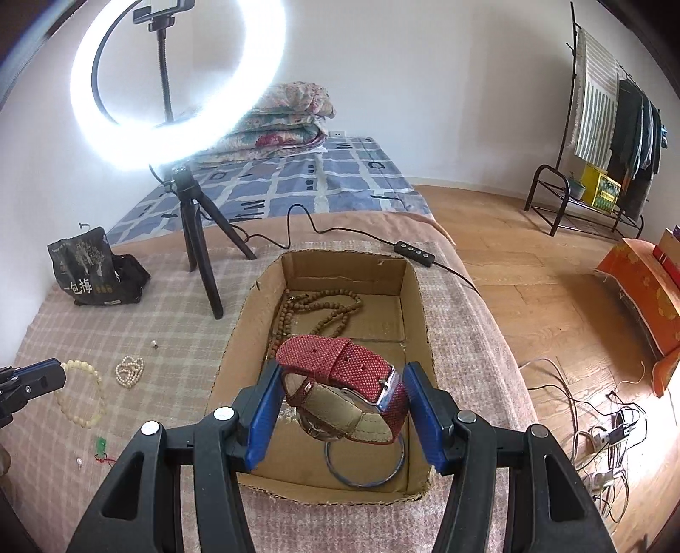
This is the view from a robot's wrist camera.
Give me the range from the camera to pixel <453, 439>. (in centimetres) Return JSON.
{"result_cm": 6.9}
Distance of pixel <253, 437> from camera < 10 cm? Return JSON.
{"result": true}
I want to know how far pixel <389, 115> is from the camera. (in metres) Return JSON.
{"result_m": 1.239}
